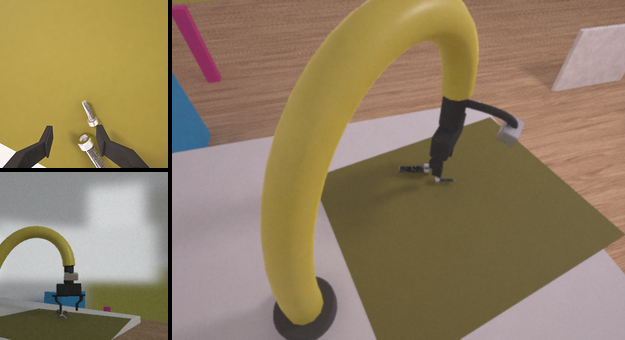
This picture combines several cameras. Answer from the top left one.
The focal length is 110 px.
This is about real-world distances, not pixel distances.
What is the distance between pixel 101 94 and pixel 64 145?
4.23 inches

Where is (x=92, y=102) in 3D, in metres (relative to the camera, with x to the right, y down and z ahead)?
(0.013, 0.028, 0.163)

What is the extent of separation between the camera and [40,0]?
12.5cm

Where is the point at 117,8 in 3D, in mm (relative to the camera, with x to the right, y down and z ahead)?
(40, -91, 134)

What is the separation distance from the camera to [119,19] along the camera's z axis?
137 mm

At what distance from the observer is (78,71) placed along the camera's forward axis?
15.0 centimetres

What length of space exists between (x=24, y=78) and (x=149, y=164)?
25.8 cm

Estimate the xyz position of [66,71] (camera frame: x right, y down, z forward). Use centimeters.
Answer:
(-2.4, -1.7, 14.9)

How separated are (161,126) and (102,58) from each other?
0.476 ft

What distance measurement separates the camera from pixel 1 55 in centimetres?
13.6

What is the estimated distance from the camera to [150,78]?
16.0 centimetres

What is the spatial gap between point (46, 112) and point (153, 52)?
172 millimetres

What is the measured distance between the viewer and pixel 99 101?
164 mm

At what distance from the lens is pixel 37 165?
0.19 m

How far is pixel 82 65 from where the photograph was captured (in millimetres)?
148

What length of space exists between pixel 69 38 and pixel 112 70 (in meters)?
0.07

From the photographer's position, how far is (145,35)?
0.14 metres
